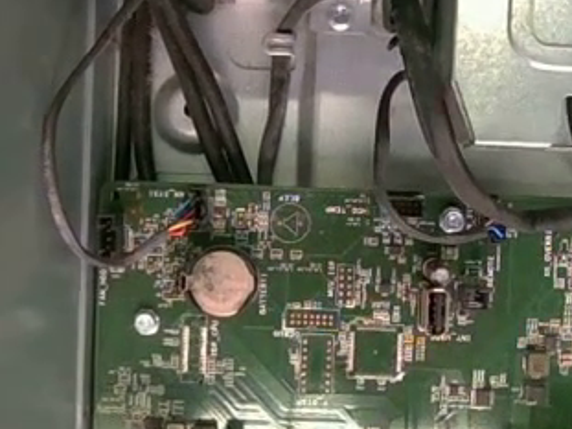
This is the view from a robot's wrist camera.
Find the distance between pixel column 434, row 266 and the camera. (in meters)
I'd estimate 0.220 m.
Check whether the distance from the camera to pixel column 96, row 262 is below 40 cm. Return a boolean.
true
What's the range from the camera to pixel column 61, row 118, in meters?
0.200 m.
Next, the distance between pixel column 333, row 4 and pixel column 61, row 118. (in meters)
That's roughly 0.094 m.
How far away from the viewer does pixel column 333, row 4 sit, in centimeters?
23.5 cm.
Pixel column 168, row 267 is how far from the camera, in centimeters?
Approximately 23.1 cm.
